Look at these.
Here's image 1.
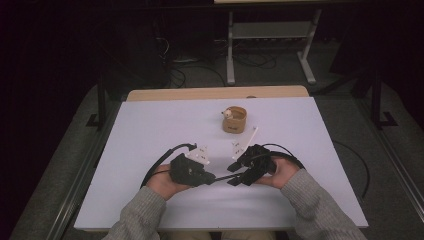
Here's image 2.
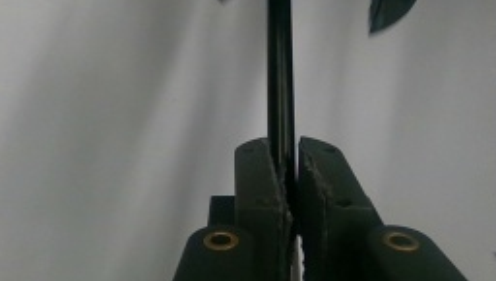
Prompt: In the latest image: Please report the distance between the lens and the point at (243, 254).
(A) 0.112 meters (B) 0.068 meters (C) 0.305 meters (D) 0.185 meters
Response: (B)

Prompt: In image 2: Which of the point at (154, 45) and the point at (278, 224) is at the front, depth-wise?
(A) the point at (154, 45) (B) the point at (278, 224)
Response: (B)

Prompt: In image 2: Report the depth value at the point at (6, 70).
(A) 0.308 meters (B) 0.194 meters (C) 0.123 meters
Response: (B)

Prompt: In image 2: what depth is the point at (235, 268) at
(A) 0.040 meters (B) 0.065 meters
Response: (B)

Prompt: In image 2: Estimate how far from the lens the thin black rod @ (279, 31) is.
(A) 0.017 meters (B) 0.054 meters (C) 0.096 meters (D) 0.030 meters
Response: (C)

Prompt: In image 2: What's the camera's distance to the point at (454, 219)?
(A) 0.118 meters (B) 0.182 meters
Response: (B)

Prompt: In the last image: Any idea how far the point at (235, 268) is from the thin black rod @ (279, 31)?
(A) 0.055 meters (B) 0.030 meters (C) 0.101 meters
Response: (A)

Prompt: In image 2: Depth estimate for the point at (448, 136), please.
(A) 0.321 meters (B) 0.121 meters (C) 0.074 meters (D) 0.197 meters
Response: (D)

